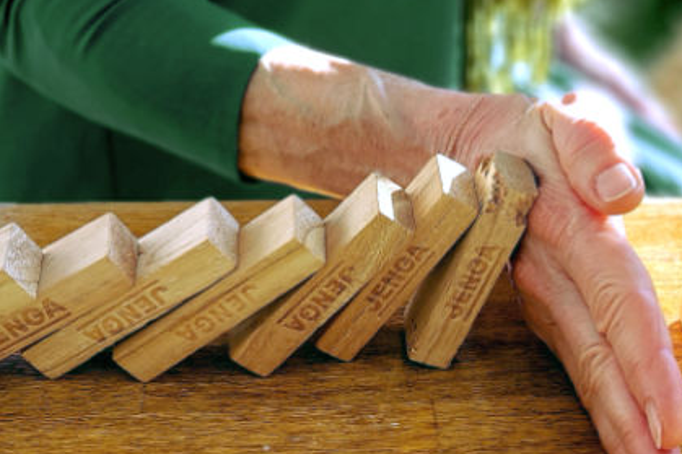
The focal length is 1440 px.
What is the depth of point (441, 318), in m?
0.449
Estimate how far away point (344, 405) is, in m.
0.439
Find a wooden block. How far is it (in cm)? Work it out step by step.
Location: (152, 288)
Opposite edges: (41, 371), (233, 218)
Size in pixels = sqrt((233 - 41)**2 + (371 - 218)**2) = 246 px
True size ~ 7.3 cm
Depth = focal length * true size / size in pixels = 1440 * 7.3 / 246 = 42.7 cm
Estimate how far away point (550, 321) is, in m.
0.457
